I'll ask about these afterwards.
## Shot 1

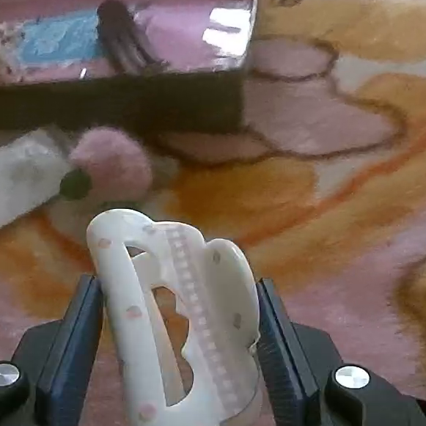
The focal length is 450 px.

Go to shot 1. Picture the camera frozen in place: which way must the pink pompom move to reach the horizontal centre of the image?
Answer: right
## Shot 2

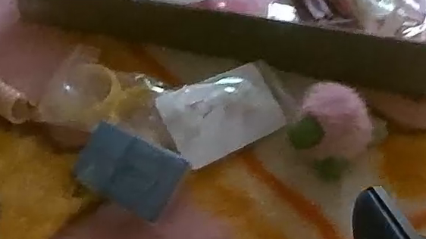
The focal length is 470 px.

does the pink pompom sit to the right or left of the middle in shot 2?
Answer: right
